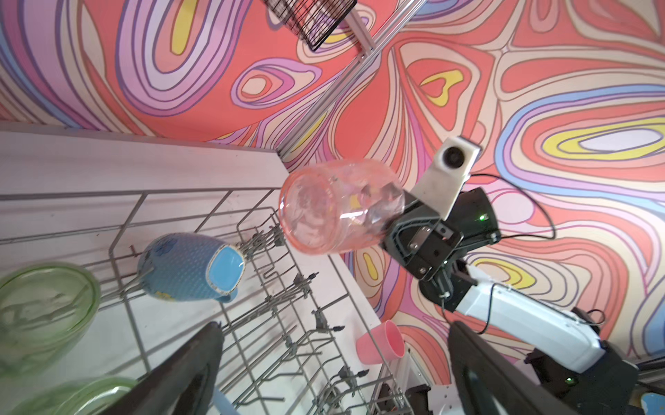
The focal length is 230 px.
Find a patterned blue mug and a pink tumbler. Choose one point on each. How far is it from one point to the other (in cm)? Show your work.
Patterned blue mug: pixel (190, 267), depth: about 25.1 cm
Pink tumbler: pixel (343, 197), depth: about 16.2 cm
Gap across the image: about 17.6 cm
Depth gap = 25.1 - 16.2 = 8.9 cm
Distance = sqrt(gap across the image^2 + depth gap^2) = sqrt(17.6^2 + 8.9^2) = 19.7 cm
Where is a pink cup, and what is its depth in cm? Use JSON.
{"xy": [386, 333], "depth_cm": 58.8}
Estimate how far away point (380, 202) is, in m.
0.190
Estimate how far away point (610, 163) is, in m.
0.524
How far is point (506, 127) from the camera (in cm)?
59.9
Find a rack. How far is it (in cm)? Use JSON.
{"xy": [280, 329], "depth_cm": 46.9}
